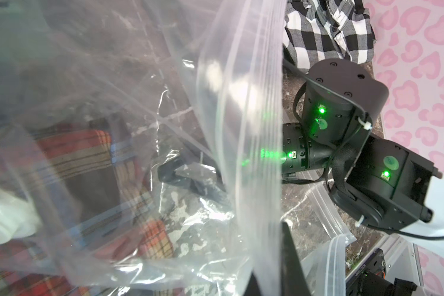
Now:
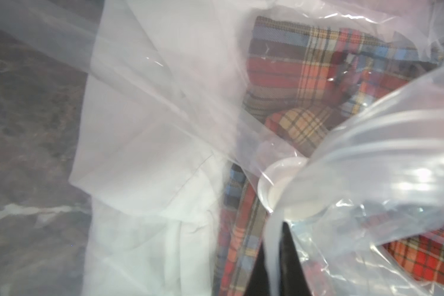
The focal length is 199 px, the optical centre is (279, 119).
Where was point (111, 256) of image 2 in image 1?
out of view
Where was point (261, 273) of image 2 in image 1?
on the gripper
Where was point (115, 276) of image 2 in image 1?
out of view
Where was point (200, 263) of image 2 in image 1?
out of view
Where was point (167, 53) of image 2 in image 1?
out of view
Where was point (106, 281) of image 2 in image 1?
out of view
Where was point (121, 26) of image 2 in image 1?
out of view
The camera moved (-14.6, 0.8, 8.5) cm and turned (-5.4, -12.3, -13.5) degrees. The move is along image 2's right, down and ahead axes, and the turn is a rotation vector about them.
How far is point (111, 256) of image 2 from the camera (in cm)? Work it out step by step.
Same point in image 1: out of view, so can't triangulate
Estimated depth ≈ 14.7 cm
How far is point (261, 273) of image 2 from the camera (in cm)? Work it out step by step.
Same point in image 1: it moves with the camera, so can't triangulate
Estimated depth ≈ 6.5 cm
